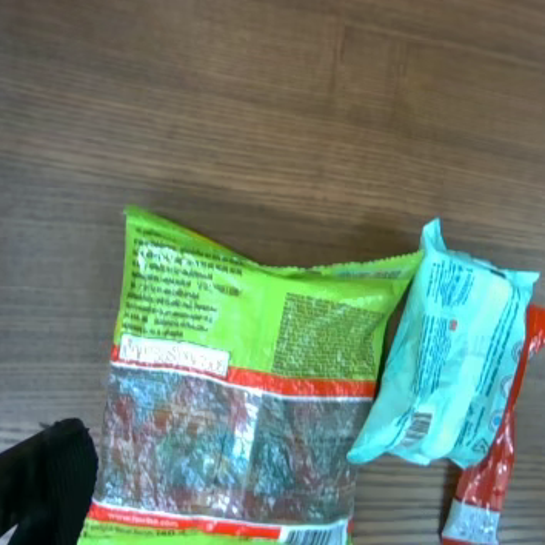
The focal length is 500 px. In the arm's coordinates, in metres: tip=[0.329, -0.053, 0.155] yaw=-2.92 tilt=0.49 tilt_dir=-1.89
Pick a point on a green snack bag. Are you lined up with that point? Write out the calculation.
Green snack bag: at (247, 344)
Going straight down, the gripper lands at: (263, 331)
Error right in the image ≈ -0.007 m
Error up in the image ≈ -0.006 m
Image right, in the arm's axes = (cos(yaw), sin(yaw)) = (cos(-2.92), sin(-2.92)) = (-0.976, -0.220)
Image up, in the arm's axes = (-sin(yaw), cos(yaw)) = (0.220, -0.976)
Move = error right · image right + error up · image up = -0.007 · (-0.976, -0.220) + (-0.006) · (0.220, -0.976) = (0.006, 0.007) m
Goal = tip + move = (0.329, -0.053) + (0.006, 0.007) = (0.335, -0.046) m
Distance to move = √(0.006² + 0.007²) = 0.009 m
Lined up (within 0.02 m)? 0.009 < 0.02, so yes
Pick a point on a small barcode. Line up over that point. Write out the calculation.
Small barcode: at (417, 428)
Going straight down, the gripper lands at: (263, 331)
Error right in the image ≈ 0.075 m
Error up in the image ≈ -0.050 m
Image right, in the arm's axes = (cos(yaw), sin(yaw)) = (cos(-2.92), sin(-2.92)) = (-0.976, -0.220)
Image up, in the arm's axes = (-sin(yaw), cos(yaw)) = (0.220, -0.976)
Move = error right · image right + error up · image up = 0.075 · (-0.976, -0.220) + (-0.050) · (0.220, -0.976) = (-0.084, 0.032) m
Goal = tip + move = (0.329, -0.053) + (-0.084, 0.032) = (0.245, -0.021) m
Distance to move = √((-0.084)² + 0.032²) = 0.090 m
Already lined up (within 0.02 m)? 0.090 ≥ 0.02, so no
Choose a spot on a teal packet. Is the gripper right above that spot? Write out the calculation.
Teal packet: at (439, 407)
Going straight down, the gripper lands at: (263, 331)
Error right in the image ≈ 0.085 m
Error up in the image ≈ -0.040 m
Image right, in the arm's axes = (cos(yaw), sin(yaw)) = (cos(-2.92), sin(-2.92)) = (-0.976, -0.220)
Image up, in the arm's axes = (-sin(yaw), cos(yaw)) = (0.220, -0.976)
Move = error right · image right + error up · image up = 0.085 · (-0.976, -0.220) + (-0.040) · (0.220, -0.976) = (-0.092, 0.020) m
Goal = tip + move = (0.329, -0.053) + (-0.092, 0.020) = (0.237, -0.033) m
Distance to move = √((-0.092)² + 0.020²) = 0.094 m
Lined up (within 0.02 m)? 0.094 ≥ 0.02, so no
